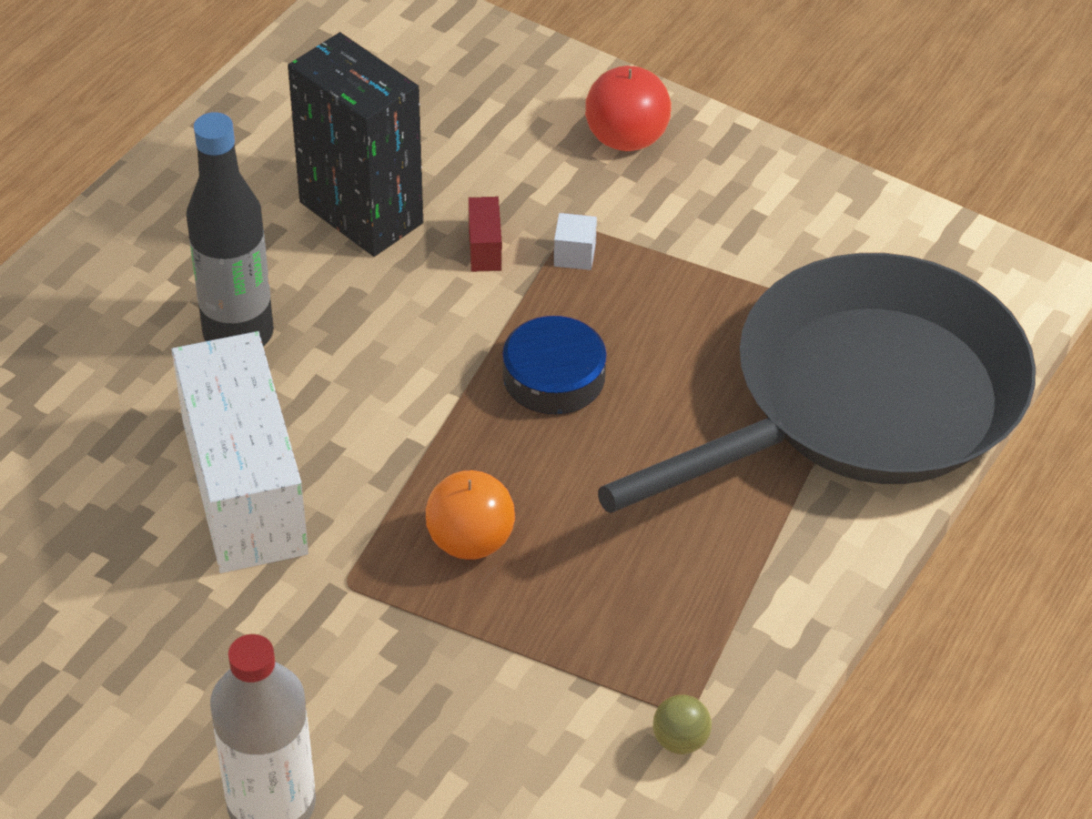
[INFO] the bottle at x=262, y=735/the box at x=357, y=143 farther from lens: the box
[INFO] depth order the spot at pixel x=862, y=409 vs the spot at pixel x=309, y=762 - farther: the spot at pixel x=862, y=409
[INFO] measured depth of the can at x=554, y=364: 1.9 m
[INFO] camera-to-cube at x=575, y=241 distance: 2.0 m
